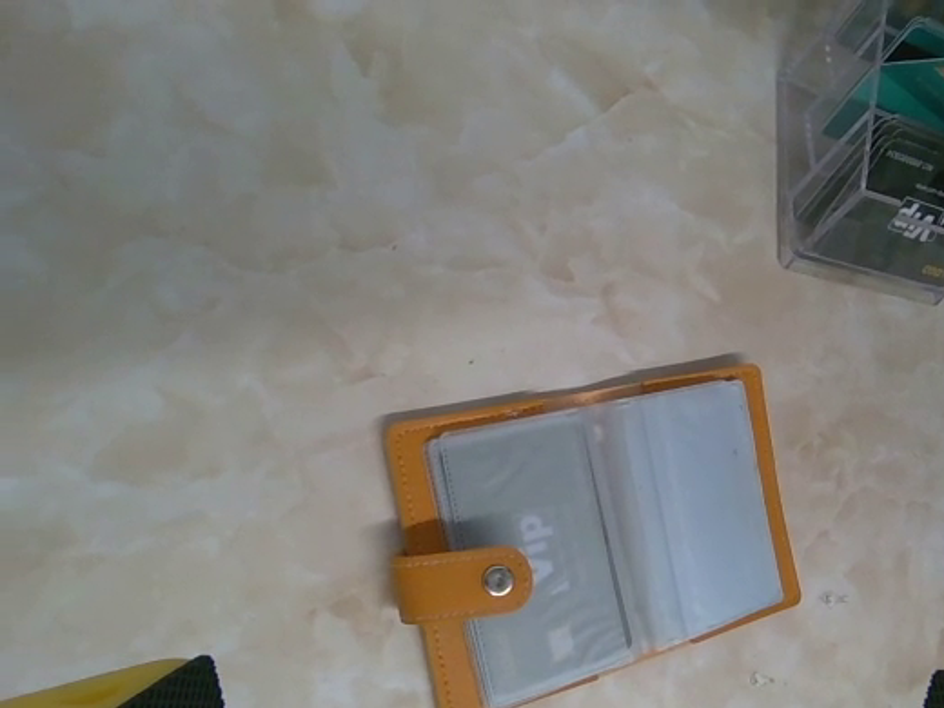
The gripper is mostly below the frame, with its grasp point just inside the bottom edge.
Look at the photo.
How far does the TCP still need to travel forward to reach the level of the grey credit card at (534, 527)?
Approx. 141mm.
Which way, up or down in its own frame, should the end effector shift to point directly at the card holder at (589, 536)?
It's down.
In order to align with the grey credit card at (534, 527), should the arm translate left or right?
It's left for the grey credit card at (534, 527).
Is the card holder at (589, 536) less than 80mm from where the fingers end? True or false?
false
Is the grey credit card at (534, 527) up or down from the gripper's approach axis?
It's down in the gripper's frame.
